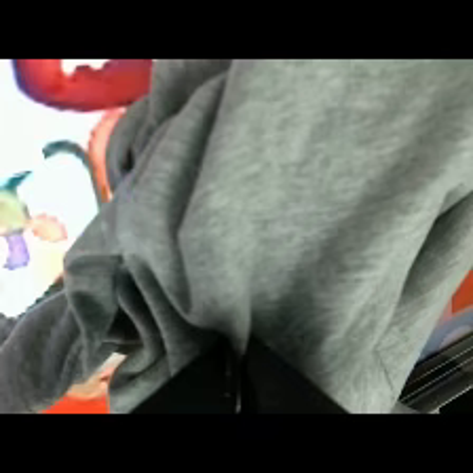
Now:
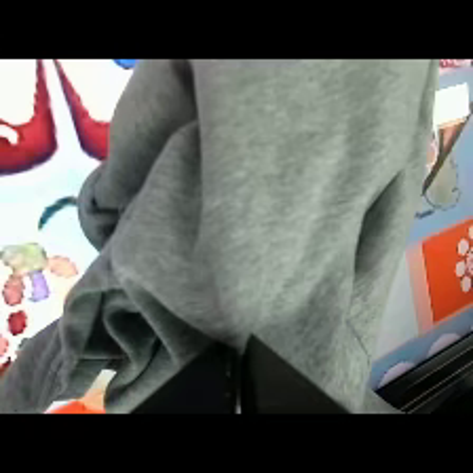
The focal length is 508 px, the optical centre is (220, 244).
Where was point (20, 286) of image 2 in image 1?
out of view
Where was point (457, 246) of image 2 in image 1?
out of view
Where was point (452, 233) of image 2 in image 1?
out of view
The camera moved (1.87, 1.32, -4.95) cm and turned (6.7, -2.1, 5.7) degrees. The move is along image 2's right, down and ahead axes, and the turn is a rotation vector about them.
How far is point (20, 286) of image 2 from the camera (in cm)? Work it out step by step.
In image 1: out of view, so can't triangulate
Depth by eye ≈ 24.8 cm
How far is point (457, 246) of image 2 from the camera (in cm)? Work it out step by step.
In image 1: out of view, so can't triangulate
Depth by eye ≈ 41.7 cm
